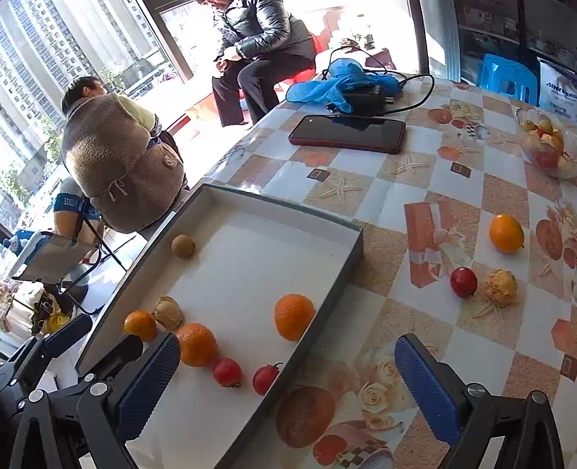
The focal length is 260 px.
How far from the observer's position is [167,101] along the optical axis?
177.9 cm

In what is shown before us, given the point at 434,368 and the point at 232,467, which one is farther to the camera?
the point at 232,467

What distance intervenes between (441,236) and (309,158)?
0.642ft

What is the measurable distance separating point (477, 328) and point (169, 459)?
0.289 metres

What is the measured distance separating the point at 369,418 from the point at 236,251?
0.203m

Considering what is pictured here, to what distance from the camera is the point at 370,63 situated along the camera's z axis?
880 mm

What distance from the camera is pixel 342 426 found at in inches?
5.69

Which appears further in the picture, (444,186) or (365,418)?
(444,186)

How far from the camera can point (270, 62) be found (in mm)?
1065

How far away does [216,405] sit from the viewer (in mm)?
174

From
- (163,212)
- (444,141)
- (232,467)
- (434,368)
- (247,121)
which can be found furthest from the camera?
(247,121)

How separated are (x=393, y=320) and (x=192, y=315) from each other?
7.34 inches

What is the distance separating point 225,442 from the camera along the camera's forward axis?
15.3 cm

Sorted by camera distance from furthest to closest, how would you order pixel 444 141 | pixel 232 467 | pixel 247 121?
1. pixel 247 121
2. pixel 444 141
3. pixel 232 467

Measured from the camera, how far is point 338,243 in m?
0.238

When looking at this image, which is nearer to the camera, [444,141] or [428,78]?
[444,141]

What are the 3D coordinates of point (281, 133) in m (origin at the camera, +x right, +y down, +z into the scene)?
(-0.011, -0.161, 0.391)

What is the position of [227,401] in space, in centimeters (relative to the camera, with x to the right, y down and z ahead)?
(-5.0, 13.5, 17.5)

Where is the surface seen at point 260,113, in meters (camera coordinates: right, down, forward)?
(-0.141, -0.620, 1.211)

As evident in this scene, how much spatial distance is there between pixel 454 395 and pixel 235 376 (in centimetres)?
16.0

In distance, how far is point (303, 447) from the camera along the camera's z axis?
0.464ft

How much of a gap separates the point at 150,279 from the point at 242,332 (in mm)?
143

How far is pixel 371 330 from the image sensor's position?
0.184 meters
